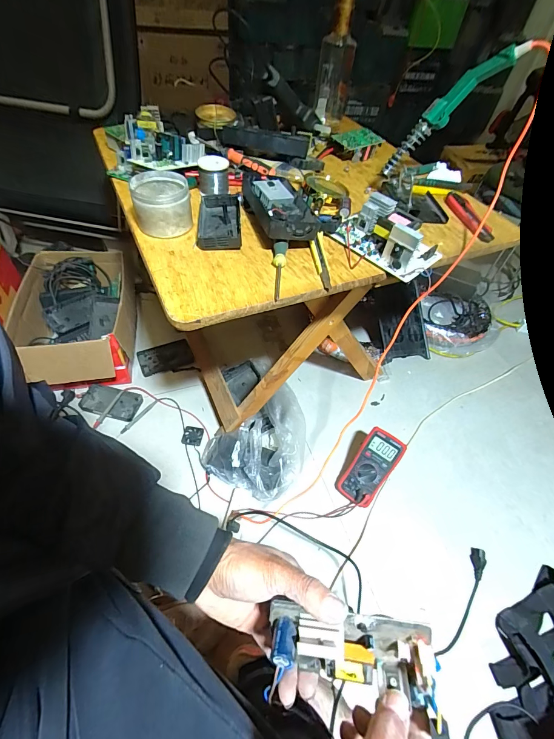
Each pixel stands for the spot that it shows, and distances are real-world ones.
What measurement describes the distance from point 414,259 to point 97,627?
59.3 centimetres

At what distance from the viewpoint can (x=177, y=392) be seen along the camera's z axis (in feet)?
3.234

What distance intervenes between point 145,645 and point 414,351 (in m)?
1.034

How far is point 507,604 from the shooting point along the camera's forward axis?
0.716 meters

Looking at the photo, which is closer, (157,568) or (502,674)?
(157,568)

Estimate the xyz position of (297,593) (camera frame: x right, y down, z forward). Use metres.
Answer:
(0.017, 0.180, 0.275)

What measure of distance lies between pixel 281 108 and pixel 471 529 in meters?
1.030

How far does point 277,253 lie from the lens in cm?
49.1

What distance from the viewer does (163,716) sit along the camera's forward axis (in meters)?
0.251

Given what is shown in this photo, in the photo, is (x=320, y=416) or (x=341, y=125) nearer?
(x=341, y=125)

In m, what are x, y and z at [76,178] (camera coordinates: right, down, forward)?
(-0.565, -0.538, 0.963)

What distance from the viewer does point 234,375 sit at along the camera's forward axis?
1002mm

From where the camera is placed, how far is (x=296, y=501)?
0.825 metres

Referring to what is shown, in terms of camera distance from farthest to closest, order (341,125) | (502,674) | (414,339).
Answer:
(414,339)
(341,125)
(502,674)

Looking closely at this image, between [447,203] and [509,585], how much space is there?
81.1 cm

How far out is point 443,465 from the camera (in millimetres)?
900

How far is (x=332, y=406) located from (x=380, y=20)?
138.3cm

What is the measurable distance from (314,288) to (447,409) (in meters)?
0.737

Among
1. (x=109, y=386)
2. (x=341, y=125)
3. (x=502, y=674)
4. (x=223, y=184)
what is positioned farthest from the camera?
(x=109, y=386)

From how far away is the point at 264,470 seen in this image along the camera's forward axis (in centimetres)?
78.6

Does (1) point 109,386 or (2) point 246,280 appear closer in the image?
(2) point 246,280

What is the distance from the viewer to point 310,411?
1.006 meters

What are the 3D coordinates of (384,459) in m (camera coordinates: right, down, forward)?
(0.253, 0.212, 0.803)
